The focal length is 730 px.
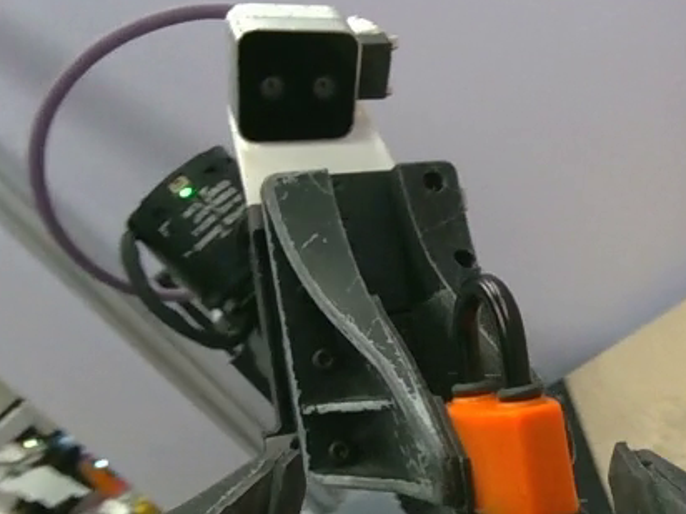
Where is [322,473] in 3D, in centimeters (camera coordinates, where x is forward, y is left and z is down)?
(22.8, 0.6, 6.8)

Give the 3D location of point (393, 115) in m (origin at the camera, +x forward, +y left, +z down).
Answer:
(0.706, -0.051, -0.135)

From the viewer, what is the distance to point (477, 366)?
0.197m

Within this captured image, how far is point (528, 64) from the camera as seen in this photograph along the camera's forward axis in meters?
0.676

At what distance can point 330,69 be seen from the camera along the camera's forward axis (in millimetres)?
254

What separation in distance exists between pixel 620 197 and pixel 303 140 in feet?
1.756

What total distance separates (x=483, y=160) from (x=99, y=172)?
371 millimetres

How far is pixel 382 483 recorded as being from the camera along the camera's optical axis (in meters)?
0.200

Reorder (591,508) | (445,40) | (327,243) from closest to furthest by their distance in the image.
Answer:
(327,243) < (591,508) < (445,40)

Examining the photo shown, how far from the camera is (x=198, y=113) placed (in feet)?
2.350

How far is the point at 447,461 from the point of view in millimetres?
165

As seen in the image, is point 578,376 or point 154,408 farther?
point 154,408

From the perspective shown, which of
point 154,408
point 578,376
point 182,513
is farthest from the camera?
point 154,408

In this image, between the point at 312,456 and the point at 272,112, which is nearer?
the point at 312,456

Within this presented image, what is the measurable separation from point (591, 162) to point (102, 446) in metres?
0.697

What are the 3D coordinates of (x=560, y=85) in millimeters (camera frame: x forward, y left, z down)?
(679, -208, -165)

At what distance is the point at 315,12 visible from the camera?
0.257m

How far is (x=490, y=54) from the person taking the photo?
0.676 meters

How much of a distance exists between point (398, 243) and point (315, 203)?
0.111ft

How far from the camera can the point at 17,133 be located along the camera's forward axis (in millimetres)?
748

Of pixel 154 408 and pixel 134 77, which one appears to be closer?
pixel 134 77

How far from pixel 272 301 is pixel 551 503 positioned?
128 mm

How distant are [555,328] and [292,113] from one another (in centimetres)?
58.4
